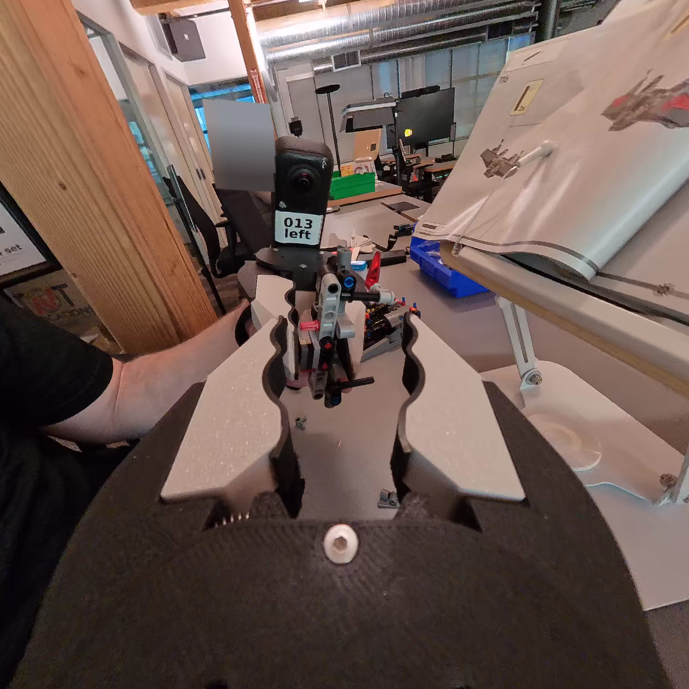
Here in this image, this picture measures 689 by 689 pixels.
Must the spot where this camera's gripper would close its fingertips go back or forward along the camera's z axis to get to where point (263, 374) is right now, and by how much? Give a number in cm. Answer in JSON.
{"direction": "back", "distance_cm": 6.0}

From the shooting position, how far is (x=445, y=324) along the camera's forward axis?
47.8 centimetres

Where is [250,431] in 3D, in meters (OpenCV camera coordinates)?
(-0.024, 0.022, 0.074)

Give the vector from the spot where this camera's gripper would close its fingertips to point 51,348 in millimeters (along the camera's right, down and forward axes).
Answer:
(-292, 19, 135)

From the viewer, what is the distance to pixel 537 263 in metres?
0.192

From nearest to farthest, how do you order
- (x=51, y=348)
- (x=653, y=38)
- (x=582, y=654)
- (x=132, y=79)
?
(x=582, y=654) < (x=653, y=38) < (x=51, y=348) < (x=132, y=79)

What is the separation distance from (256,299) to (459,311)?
0.413m

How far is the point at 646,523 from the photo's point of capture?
21.0cm

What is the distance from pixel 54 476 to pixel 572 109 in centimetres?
51.7

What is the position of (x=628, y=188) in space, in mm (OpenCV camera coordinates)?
(137, -76, 140)

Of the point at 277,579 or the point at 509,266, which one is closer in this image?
the point at 277,579

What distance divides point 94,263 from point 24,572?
0.562m

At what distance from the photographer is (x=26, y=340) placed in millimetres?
269

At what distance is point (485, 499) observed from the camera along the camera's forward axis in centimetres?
6.1

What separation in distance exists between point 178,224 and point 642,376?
4.265 metres

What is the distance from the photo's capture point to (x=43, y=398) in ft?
0.929

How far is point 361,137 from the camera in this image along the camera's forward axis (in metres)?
2.073

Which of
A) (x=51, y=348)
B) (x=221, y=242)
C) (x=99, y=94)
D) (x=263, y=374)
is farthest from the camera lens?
(x=221, y=242)

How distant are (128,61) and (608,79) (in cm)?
518.9

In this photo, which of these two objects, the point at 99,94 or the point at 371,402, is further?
the point at 99,94

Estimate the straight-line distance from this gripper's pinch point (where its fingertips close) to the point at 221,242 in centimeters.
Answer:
535.9

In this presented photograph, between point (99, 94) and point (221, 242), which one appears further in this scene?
point (221, 242)

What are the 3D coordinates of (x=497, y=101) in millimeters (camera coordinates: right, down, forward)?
(153, -242, 289)

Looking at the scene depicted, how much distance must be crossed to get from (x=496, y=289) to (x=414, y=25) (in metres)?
7.283

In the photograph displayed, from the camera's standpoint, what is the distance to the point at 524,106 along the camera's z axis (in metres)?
0.261

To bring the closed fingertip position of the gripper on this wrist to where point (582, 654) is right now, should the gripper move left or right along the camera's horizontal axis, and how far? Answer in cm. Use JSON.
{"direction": "right", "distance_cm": 3.1}

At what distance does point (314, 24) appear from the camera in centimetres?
474.5
